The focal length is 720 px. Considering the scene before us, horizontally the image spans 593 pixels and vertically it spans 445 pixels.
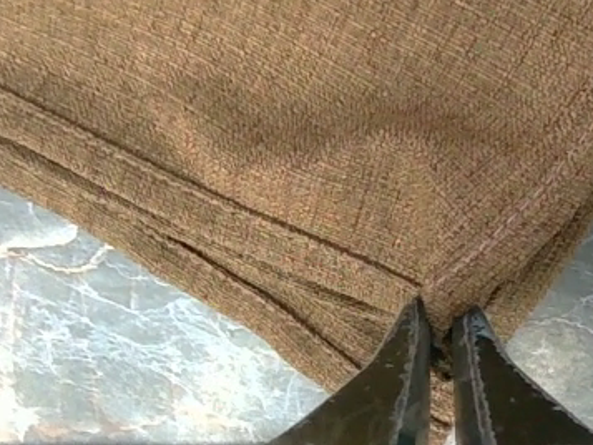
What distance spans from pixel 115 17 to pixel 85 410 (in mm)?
109

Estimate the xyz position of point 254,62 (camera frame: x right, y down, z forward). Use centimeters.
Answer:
(-0.8, -3.4, 15.7)

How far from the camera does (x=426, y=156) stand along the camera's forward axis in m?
0.149

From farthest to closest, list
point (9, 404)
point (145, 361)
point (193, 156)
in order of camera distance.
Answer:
point (9, 404) → point (145, 361) → point (193, 156)

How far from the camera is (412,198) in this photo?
153mm

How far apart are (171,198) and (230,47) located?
0.038 metres

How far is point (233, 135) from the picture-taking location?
16.4 cm

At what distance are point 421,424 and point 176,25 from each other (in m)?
0.109

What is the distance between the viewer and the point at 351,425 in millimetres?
85

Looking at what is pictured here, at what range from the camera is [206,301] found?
18.1cm

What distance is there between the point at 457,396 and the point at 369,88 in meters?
0.076

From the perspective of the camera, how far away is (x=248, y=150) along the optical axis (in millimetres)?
164

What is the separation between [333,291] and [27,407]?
0.342 ft

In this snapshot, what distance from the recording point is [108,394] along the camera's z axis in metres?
0.208

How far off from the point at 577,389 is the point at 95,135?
0.414 ft

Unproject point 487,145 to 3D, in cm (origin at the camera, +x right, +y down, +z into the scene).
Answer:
(3.9, -1.6, 14.5)

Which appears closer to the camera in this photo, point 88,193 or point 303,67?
point 303,67

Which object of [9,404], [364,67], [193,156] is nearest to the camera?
[364,67]

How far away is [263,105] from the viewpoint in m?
0.160

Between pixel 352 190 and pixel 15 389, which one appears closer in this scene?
pixel 352 190

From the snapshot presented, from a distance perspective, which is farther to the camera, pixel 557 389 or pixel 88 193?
pixel 88 193

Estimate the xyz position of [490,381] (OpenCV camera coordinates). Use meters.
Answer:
(0.027, 0.022, 0.097)

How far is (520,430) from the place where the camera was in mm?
79
